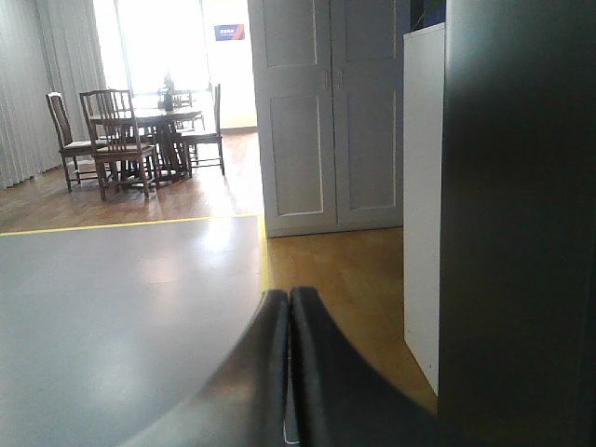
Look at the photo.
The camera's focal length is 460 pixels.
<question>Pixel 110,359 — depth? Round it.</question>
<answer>1.8m</answer>
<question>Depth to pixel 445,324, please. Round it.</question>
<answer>1.2m</answer>
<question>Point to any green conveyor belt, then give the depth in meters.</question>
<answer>green conveyor belt not found</answer>
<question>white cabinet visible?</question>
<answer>yes</answer>
